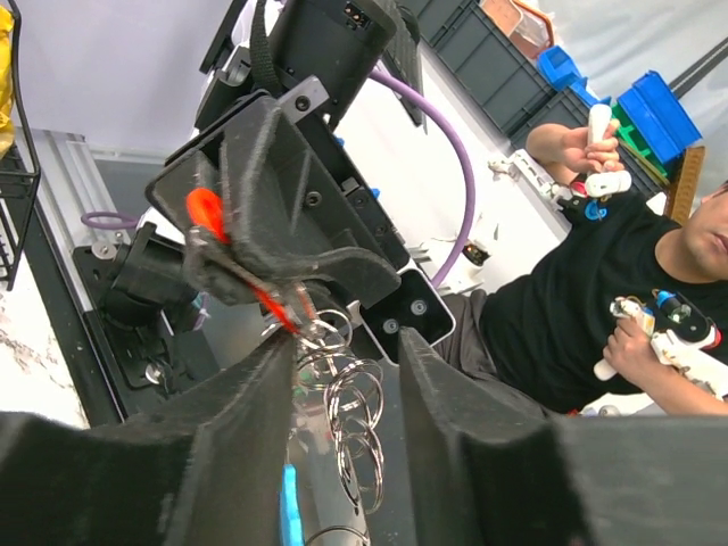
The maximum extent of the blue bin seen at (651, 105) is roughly 34 centimeters.
